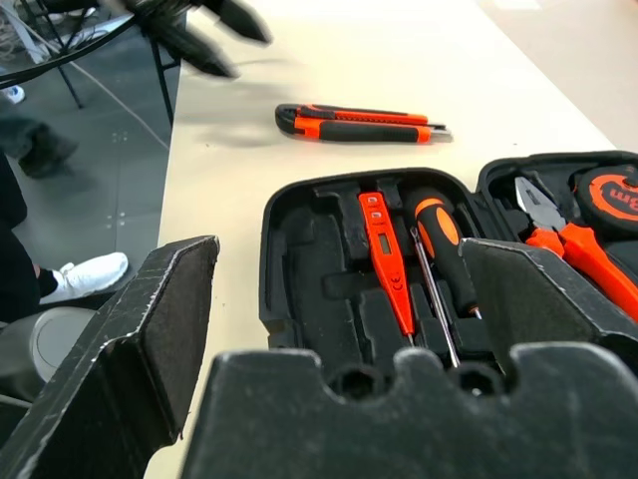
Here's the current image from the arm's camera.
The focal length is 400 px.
How far would I have to move to get from the slim orange screwdriver at x=384, y=253 to the point at x=581, y=117 in a straight line? Answer: 262 mm
Depth check: which is nearer the camera, the point at x=415, y=39 or the slim orange screwdriver at x=384, y=253? Answer: the slim orange screwdriver at x=384, y=253
Estimate the distance between the camera and the point at x=227, y=26. Answer: 357 mm
how far is it the point at x=415, y=39 to the point at x=524, y=310 Answer: 475 mm
What's the range from the camera to the point at x=512, y=201? Answer: 275 mm
In three-dimensional space, how far apart are the point at x=227, y=26 and the point at x=512, y=201? Answer: 284 mm
Distance of the point at x=581, y=117 from camera < 570 mm? (Y/N) Answer: Y
